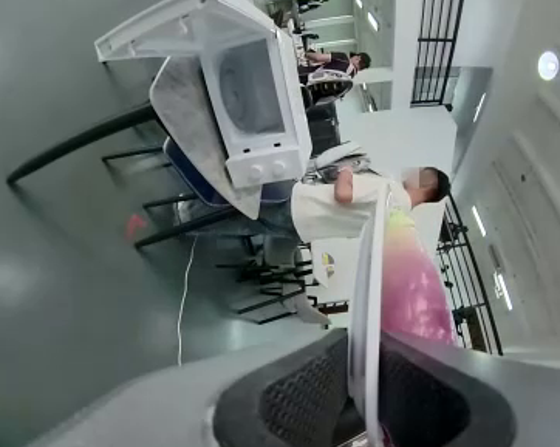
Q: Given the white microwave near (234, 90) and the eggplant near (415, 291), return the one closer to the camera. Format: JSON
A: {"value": "eggplant"}
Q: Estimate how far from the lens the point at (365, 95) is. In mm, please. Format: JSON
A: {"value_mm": 4632}
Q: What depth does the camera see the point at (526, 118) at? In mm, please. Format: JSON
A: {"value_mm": 2839}
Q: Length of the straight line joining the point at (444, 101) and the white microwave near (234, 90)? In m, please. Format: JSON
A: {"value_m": 5.074}
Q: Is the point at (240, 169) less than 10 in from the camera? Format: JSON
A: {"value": false}
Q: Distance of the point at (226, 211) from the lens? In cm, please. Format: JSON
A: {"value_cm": 98.0}
